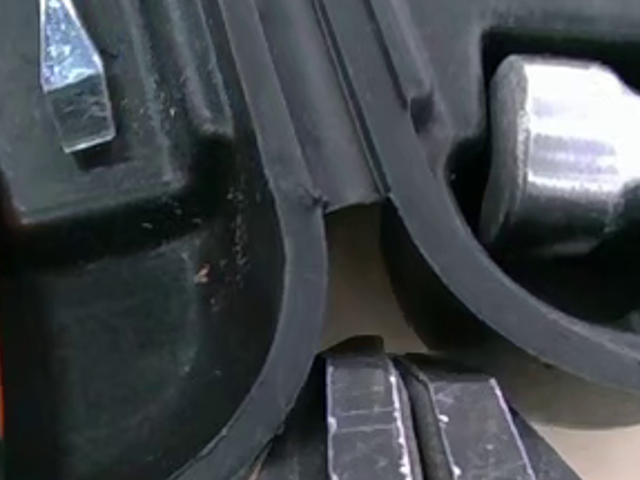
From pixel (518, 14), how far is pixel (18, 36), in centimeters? 6.4cm
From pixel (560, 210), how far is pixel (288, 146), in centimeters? 3.3cm
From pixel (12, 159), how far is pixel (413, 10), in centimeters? 5.4cm
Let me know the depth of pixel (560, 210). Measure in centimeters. 10.6cm
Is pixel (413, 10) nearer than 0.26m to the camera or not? yep
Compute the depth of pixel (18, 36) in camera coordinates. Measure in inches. 4.7in
